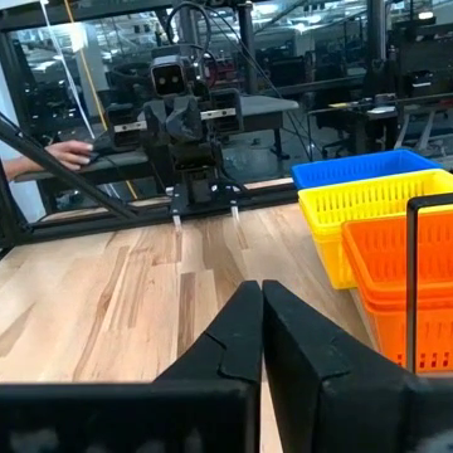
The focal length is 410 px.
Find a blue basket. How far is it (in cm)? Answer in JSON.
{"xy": [390, 162], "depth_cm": 53.4}
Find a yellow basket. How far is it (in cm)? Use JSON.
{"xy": [369, 199], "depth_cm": 45.0}
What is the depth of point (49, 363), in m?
0.405
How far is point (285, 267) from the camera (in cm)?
53.1
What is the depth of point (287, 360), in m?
0.076
